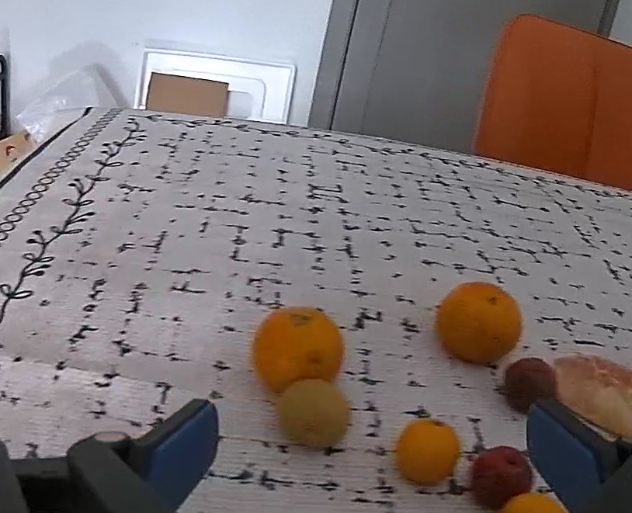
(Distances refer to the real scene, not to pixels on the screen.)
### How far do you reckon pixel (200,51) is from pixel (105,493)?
1714 mm

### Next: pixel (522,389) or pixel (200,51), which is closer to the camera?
pixel (522,389)

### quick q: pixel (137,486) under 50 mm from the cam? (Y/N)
N

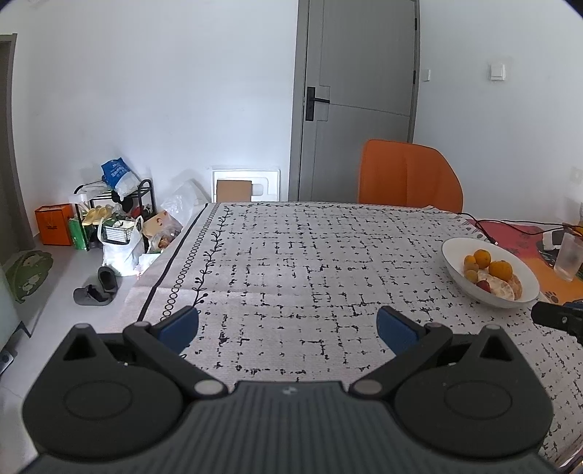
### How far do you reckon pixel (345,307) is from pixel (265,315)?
103 mm

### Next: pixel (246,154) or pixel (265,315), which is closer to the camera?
pixel (265,315)

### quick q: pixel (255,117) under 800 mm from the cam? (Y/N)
N

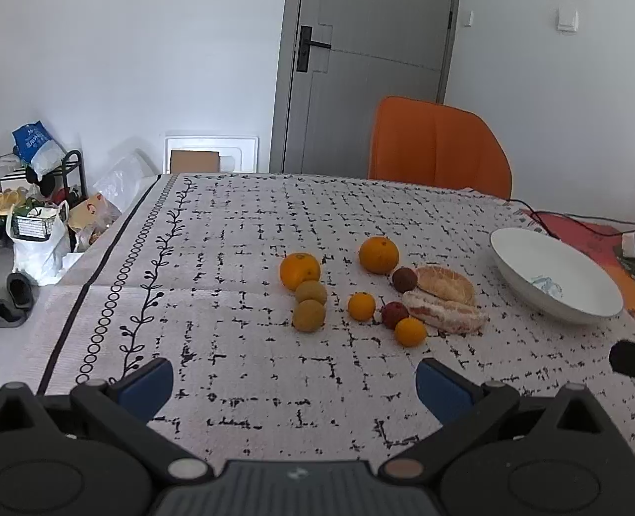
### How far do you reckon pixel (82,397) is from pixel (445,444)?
86 mm

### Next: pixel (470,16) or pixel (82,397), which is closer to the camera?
pixel (82,397)

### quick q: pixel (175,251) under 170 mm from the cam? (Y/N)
N

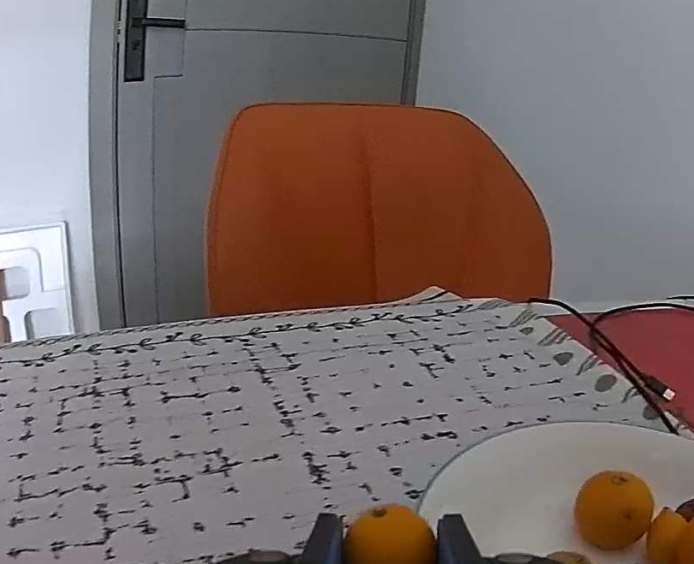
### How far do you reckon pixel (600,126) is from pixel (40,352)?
1024 mm

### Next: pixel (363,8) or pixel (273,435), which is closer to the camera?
pixel (273,435)

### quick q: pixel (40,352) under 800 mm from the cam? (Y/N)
Y

